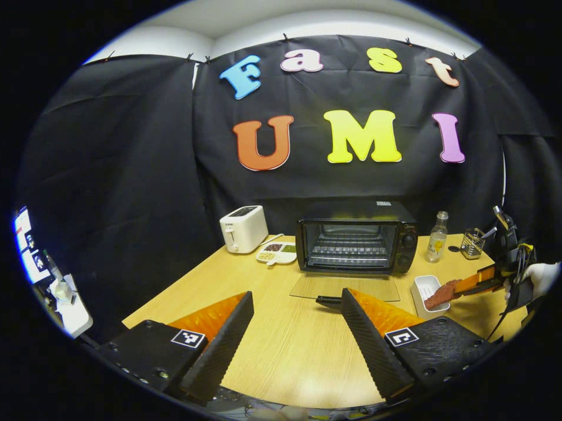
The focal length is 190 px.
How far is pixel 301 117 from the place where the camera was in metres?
0.729

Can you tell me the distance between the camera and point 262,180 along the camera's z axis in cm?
84.1

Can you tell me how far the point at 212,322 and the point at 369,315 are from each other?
97 mm

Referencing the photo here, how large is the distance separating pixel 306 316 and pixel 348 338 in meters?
0.112

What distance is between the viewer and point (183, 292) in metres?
0.456

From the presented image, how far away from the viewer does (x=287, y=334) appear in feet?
0.980

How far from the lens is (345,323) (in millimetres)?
306

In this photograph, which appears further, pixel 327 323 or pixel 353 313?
pixel 327 323

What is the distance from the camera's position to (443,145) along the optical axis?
0.534m

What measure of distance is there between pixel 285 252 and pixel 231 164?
53.7 centimetres

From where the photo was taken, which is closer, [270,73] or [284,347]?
[284,347]

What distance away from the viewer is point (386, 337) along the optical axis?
6.0 centimetres

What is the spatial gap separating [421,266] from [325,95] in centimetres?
84.7

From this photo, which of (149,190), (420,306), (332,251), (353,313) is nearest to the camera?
(353,313)

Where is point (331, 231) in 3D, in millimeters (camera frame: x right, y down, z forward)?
(182, 86, 661)

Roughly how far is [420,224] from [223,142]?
1017 mm

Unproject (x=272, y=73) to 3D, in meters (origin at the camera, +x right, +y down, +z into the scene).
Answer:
(-0.066, -0.775, 0.697)

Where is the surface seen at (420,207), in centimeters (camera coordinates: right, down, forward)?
(59.9, -1.7, 64.5)

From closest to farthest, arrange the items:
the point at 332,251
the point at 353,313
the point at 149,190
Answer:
1. the point at 353,313
2. the point at 332,251
3. the point at 149,190

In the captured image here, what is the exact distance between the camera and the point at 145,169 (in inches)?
25.20

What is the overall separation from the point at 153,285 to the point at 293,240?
2.385 feet

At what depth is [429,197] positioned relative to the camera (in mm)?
621

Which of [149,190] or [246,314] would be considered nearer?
[246,314]
